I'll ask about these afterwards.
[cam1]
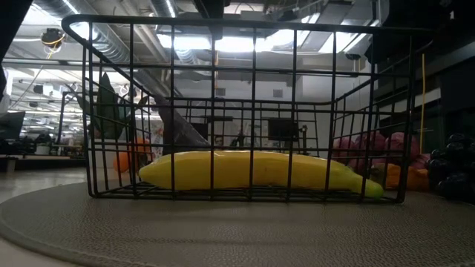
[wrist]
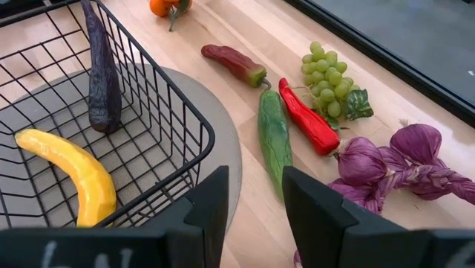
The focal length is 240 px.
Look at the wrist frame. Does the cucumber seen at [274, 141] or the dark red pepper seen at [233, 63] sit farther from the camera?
From the camera's viewpoint, the farther of the cucumber seen at [274, 141] and the dark red pepper seen at [233, 63] is the dark red pepper.
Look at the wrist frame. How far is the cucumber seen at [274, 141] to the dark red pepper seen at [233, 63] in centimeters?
The distance separating the cucumber seen at [274, 141] and the dark red pepper seen at [233, 63] is roughly 15.4 centimetres.
